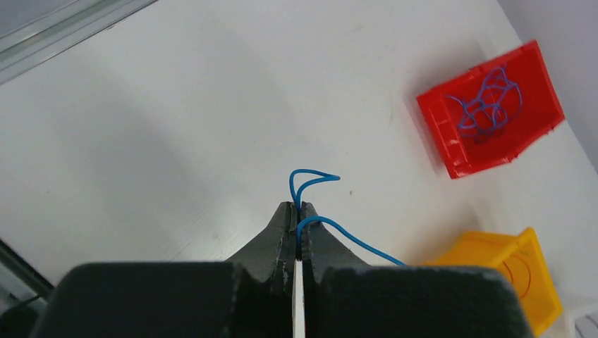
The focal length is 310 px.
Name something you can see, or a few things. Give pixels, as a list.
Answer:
- thin blue cable (352, 239)

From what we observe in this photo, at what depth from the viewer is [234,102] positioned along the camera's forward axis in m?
0.333

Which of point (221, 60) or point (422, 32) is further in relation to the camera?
point (422, 32)

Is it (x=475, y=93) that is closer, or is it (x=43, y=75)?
(x=43, y=75)

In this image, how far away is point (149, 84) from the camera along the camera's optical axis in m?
0.305

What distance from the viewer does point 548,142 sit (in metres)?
0.522

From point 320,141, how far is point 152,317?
341 millimetres

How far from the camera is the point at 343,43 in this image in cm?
39.1

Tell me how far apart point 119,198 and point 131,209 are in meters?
0.015

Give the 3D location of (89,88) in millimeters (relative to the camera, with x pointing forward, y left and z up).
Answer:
(286, 202, 79)

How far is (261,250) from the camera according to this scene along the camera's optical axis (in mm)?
85

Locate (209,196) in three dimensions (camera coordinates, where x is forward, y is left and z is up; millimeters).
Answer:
(314, 95, -27)

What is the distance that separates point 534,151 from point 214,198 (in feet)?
1.723

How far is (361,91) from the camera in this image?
0.393m

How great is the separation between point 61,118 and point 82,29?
0.091 metres

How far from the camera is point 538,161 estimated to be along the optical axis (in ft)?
1.662

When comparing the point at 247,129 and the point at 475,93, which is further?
the point at 475,93

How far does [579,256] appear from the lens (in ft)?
1.707
